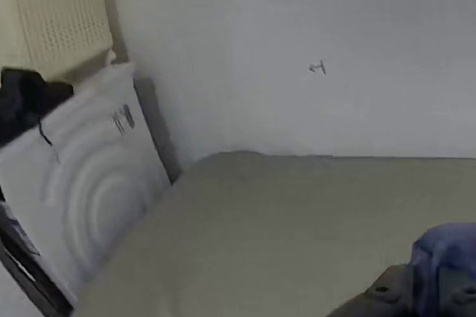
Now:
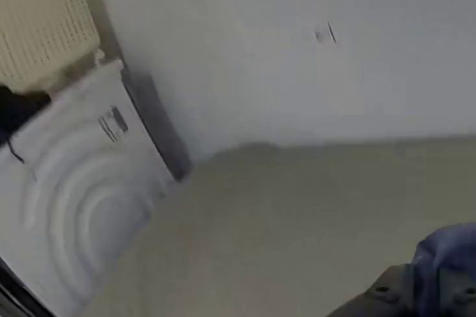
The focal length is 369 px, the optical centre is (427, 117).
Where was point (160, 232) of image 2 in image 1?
[168, 217]
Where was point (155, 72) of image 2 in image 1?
[156, 78]
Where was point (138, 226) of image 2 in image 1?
[136, 213]
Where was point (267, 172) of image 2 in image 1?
[260, 174]
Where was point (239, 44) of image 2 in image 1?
[245, 67]
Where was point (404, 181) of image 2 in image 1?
[374, 188]
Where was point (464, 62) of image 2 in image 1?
[425, 102]
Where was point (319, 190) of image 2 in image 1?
[307, 191]
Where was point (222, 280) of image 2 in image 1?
[234, 254]
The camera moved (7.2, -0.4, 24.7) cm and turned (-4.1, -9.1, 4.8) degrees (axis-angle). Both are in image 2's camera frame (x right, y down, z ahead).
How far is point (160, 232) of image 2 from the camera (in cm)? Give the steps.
Same point in image 1: (168, 217)
Lens distortion: too large to triangulate
Depth ≈ 65.9 cm
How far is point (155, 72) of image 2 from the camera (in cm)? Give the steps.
Same point in image 1: (156, 78)
Lens distortion: too large to triangulate
Depth ≈ 90.7 cm
